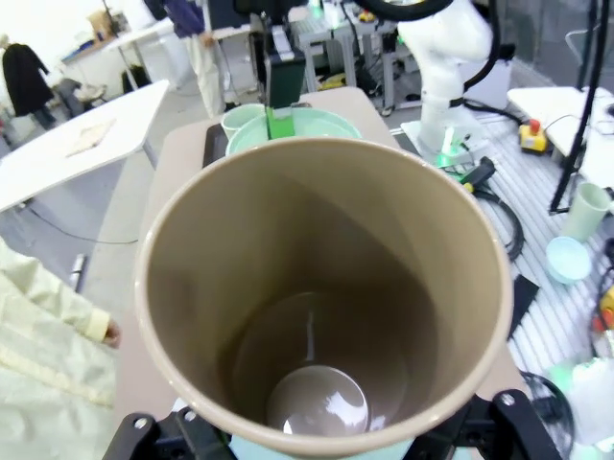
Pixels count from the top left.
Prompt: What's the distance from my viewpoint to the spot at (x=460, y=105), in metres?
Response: 0.833m

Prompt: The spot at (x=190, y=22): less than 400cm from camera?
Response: yes

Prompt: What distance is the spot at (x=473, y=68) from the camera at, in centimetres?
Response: 193.9cm

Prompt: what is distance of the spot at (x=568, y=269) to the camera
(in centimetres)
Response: 57.1cm

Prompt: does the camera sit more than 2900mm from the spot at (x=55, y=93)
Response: yes

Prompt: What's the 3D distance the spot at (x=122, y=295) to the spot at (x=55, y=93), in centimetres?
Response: 400.6cm

